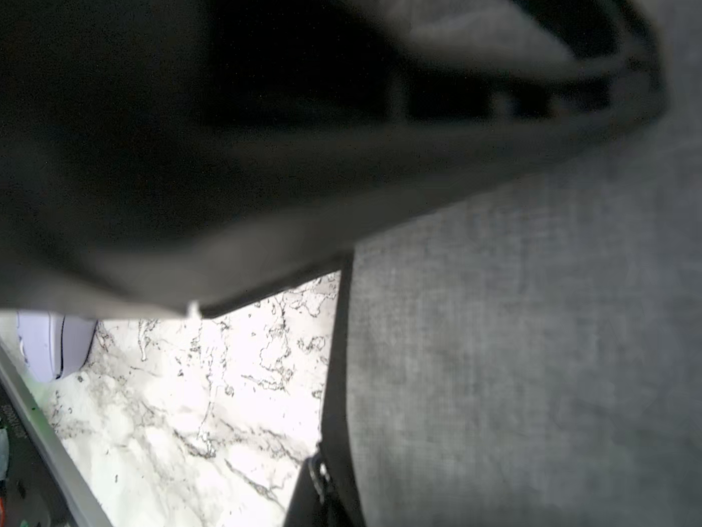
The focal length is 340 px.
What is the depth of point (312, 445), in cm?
14.8
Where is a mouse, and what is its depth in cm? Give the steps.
Pixel: (53, 336)
Endpoints: (18, 344), (89, 352)
Size in pixels = sqrt((89 - 18)^2 + (352 - 344)^2) = 71 px
Actual size: about 4.8 cm
Depth = focal length * actual size / size in pixels = 340 * 4.8 / 71 = 23.0 cm
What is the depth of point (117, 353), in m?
0.228
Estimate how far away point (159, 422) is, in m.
0.197
